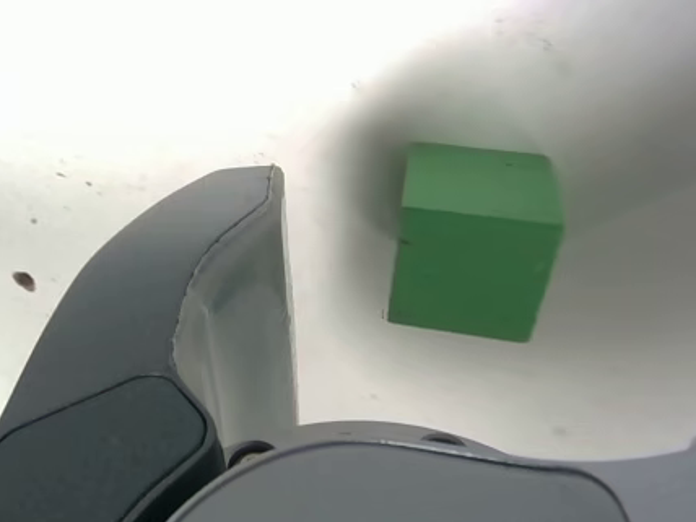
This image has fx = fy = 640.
Edge to edge, how wide is the green cube at (475, 239)? Tell me briefly. Just about 0.040 m.
